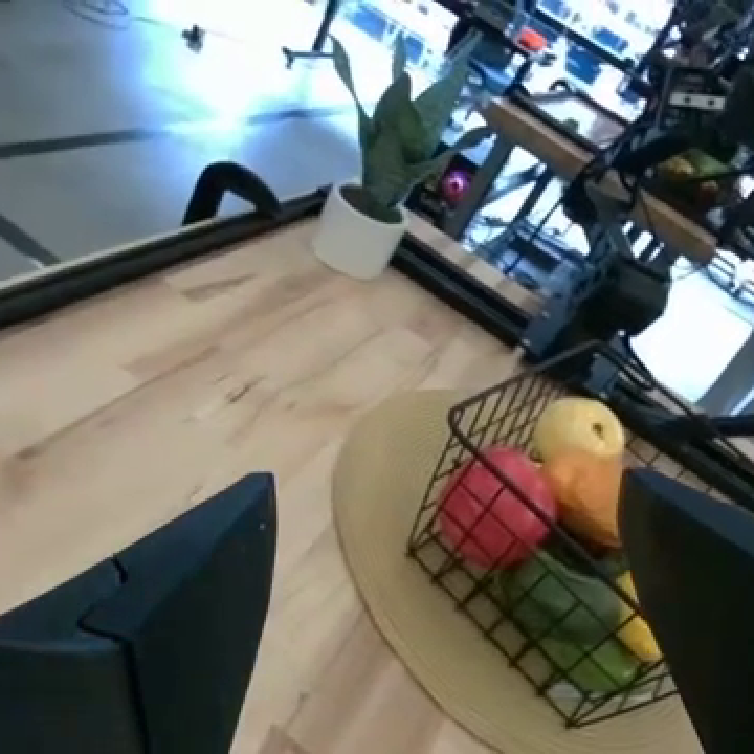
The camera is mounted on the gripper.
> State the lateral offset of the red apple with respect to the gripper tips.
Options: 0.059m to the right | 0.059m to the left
0.059m to the right
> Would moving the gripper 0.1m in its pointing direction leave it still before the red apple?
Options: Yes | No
Yes
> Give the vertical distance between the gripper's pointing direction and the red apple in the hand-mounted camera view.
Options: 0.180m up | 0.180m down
0.180m down
